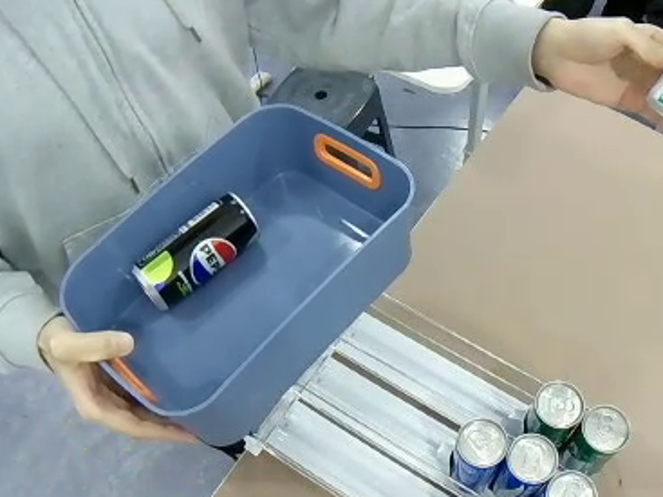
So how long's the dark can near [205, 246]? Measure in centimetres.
11.7 centimetres
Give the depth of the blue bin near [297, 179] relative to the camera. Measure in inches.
25.3 inches
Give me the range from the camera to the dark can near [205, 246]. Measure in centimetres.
55.3 centimetres
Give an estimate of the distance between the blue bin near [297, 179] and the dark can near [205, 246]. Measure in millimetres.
137 millimetres
